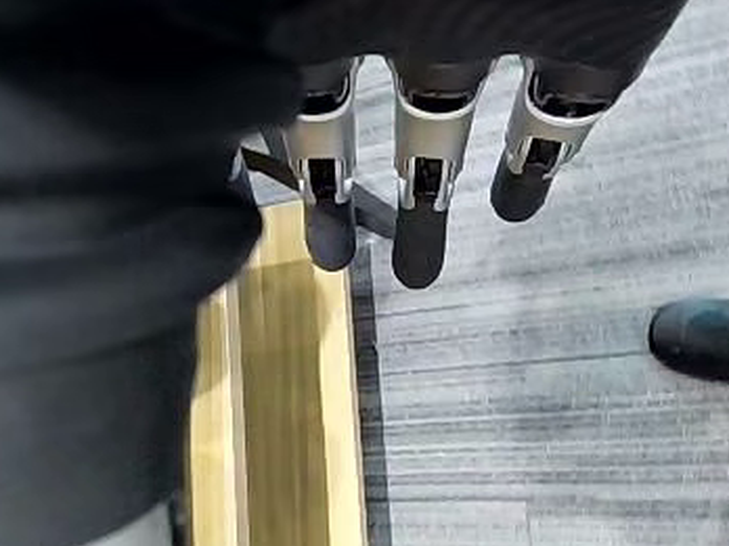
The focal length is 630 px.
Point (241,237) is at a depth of 2.4 inches.
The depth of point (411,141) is 5.6 inches.
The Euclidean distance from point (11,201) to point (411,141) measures 4.2 inches.
